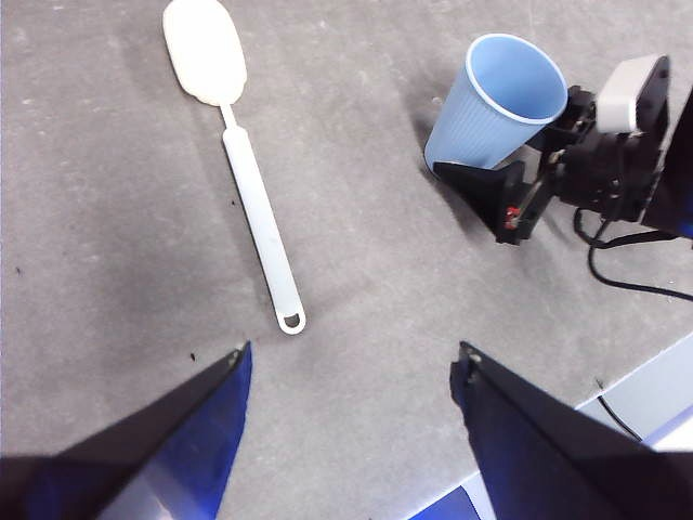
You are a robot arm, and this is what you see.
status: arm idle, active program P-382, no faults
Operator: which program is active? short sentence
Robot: The active program is P-382.
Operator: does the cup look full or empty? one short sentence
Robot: The cup looks empty.
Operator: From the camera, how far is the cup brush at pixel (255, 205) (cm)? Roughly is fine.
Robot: 37 cm.
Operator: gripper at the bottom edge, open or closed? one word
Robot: Open
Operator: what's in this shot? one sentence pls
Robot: A grey surface with a white long-handled tool with a cream-coloured head, a light blue cup next to a black robot gripper at the right, and the camera's own dark gripper fingers at the bottom.
